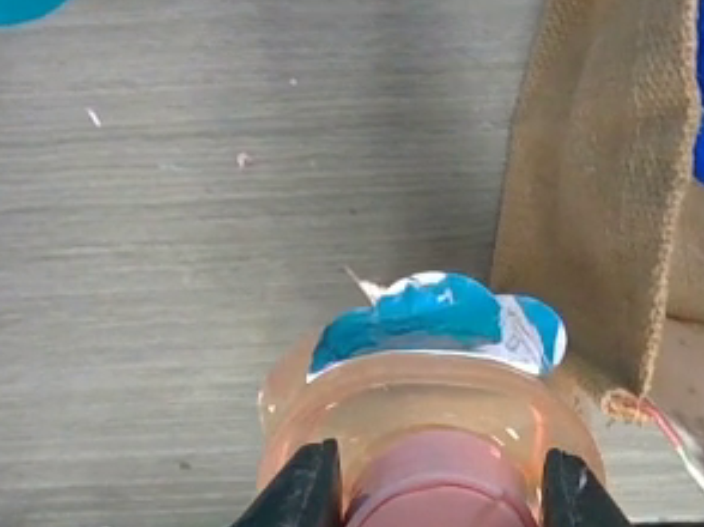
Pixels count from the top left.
Prompt: What's the depth of the spot at pixel (310, 492) in this frame? (Unit: m)
Response: The camera is separated from the spot at pixel (310, 492) by 0.122 m.

Prompt: What's the range from the camera to the spot at pixel (274, 298)? (Unit: m)
Response: Looking through the camera, the spot at pixel (274, 298) is about 0.371 m away.

Prompt: Please tell me the depth of the spot at pixel (396, 219) as seen from the camera. (Unit: m)
Response: Looking through the camera, the spot at pixel (396, 219) is about 0.362 m away.

Prompt: Between the spot at pixel (568, 111) and the spot at pixel (197, 394), which is further from where the shot was taken?
Response: Given the spot at pixel (197, 394) and the spot at pixel (568, 111), the farther one from the lens is the spot at pixel (197, 394).

Prompt: Could you tell me how far apart the spot at pixel (221, 202) and the spot at pixel (544, 147) really are? (Unit: m)
Response: The distance separating the spot at pixel (221, 202) and the spot at pixel (544, 147) is roughly 0.127 m.

Prompt: How far is the spot at pixel (221, 202) from me, looking through this camera? (Unit: m)
Response: The spot at pixel (221, 202) appears at a camera distance of 0.368 m.

Prompt: Distance between the spot at pixel (310, 492) and the spot at pixel (274, 298) please
(Unit: m)
Response: The actual distance between the spot at pixel (310, 492) and the spot at pixel (274, 298) is close to 0.251 m.

Prompt: how far between the spot at pixel (568, 111) and the spot at pixel (396, 219)
(Unit: m)
Response: In the real scene, the spot at pixel (568, 111) and the spot at pixel (396, 219) are separated by 0.092 m, point to point.

